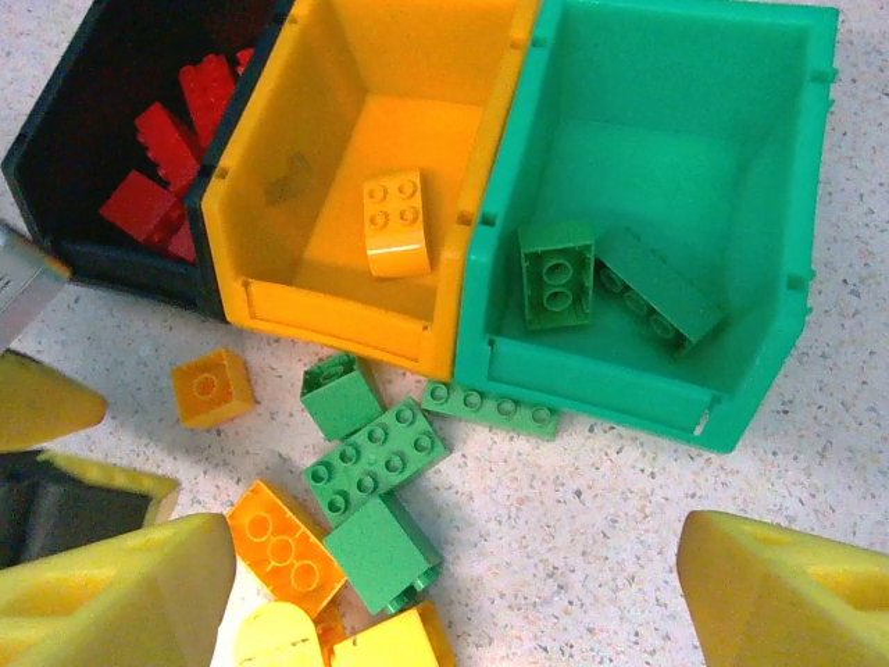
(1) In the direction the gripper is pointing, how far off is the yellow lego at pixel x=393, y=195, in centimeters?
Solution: 22.7 cm
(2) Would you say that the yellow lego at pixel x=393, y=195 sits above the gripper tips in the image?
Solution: Yes
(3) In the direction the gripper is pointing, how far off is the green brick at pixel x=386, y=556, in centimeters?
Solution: 9.6 cm
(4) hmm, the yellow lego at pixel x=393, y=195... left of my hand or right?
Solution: Left
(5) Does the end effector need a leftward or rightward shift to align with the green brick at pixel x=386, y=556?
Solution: Left
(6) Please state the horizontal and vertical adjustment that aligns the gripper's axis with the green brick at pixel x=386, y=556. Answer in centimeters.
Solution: 2.7 cm to the left and 11.1 cm down
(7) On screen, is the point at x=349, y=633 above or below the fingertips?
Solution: Below
